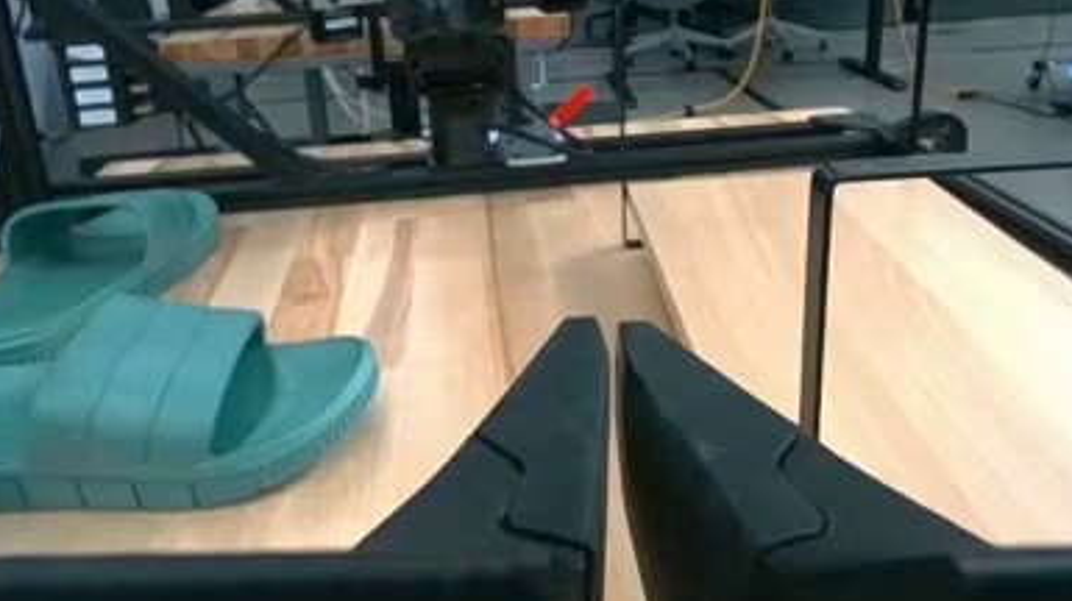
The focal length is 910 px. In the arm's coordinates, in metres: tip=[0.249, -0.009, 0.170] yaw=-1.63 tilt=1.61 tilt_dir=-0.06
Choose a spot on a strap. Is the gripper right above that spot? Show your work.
Strap: at (123, 413)
Spot straight below the gripper: below the picture
Offset right in the picture ~ -0.193 m
Offset up in the picture ~ 0.229 m
Picture right, in the arm's axes = (cos(yaw), sin(yaw)) = (cos(-1.63), sin(-1.63)) = (-0.059, -0.998)
Picture up, in the arm's axes = (-sin(yaw), cos(yaw)) = (0.998, -0.059)
Move = offset right * picture right + offset up * picture up = -0.193 * (-0.059, -0.998) + 0.229 * (0.998, -0.059) = (0.240, 0.179) m
Target = tip + move = (0.249, -0.009) + (0.240, 0.179) = (0.489, 0.170) m
Length of the move = sqrt(0.240**2 + 0.179**2) = 0.299 m
Lined up (within 0.02 m)? 0.299 >= 0.02, so no
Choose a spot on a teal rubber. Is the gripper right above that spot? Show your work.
Teal rubber: at (179, 413)
Spot straight below the gripper: below the picture
Offset right in the picture ~ -0.171 m
Offset up in the picture ~ 0.231 m
Picture right, in the arm's axes = (cos(yaw), sin(yaw)) = (cos(-1.63), sin(-1.63)) = (-0.059, -0.998)
Picture up, in the arm's axes = (-sin(yaw), cos(yaw)) = (0.998, -0.059)
Move = offset right * picture right + offset up * picture up = -0.171 * (-0.059, -0.998) + 0.231 * (0.998, -0.059) = (0.241, 0.157) m
Target = tip + move = (0.249, -0.009) + (0.241, 0.157) = (0.490, 0.148) m
Length of the move = sqrt(0.241**2 + 0.157**2) = 0.288 m
Lined up (within 0.02 m)? 0.288 >= 0.02, so no
